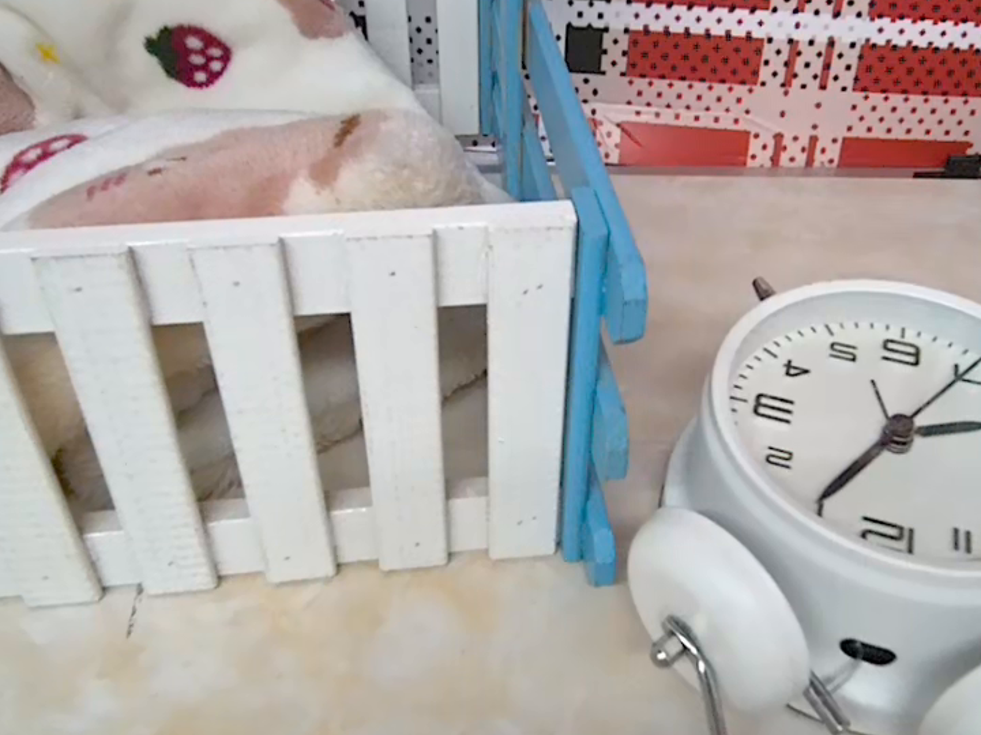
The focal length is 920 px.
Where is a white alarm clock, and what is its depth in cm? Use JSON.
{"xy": [869, 549], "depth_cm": 20.3}
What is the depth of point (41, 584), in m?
0.24
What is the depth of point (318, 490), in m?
0.23
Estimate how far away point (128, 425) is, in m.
0.21
